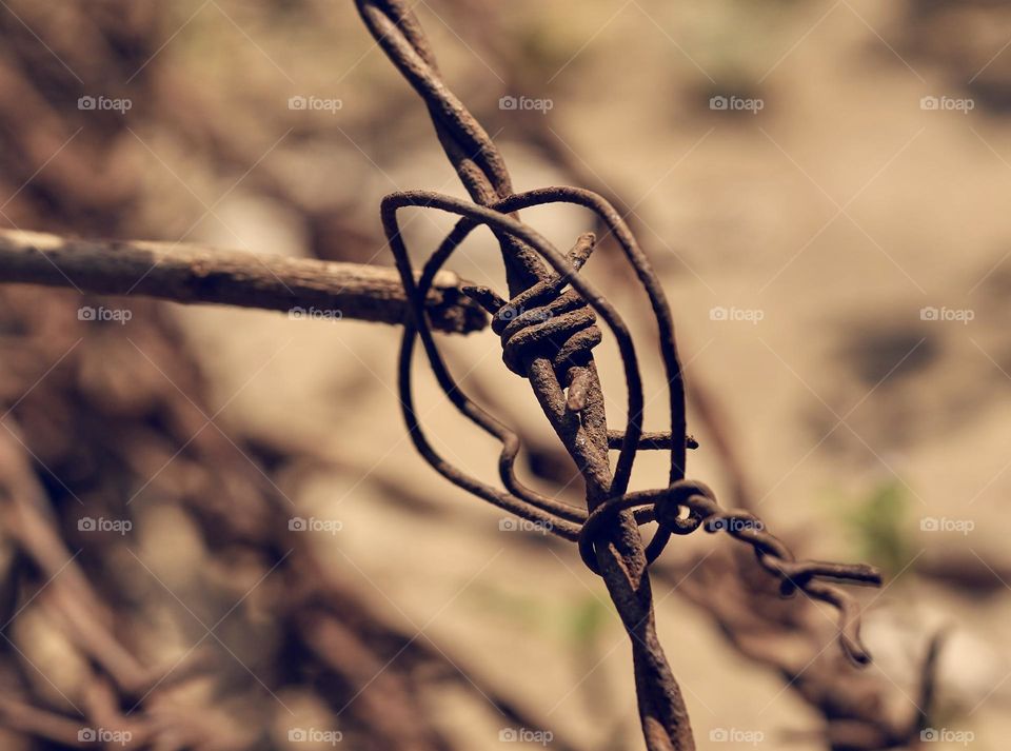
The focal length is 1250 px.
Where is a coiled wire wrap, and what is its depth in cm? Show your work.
Position in the image: (568, 356)
Opposite edges: (391, 196), (854, 659)
Size in pixels = √((854 - 391)² + (659 - 196)²) = 655 px
Real size ≈ 5.8 cm
Distance from the camera = focal length · real size / size in pixels = 1250 · 5.8 / 655 = 11.1 cm
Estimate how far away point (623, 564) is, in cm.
10.7
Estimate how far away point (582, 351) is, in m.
0.111
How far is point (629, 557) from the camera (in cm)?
10.7
